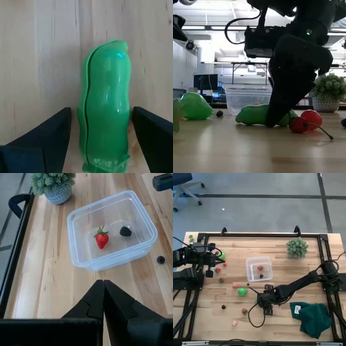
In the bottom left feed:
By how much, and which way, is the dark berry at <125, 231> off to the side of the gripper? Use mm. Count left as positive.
-68
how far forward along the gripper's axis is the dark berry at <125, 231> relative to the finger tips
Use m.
0.265
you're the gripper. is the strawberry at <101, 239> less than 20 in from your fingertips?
yes
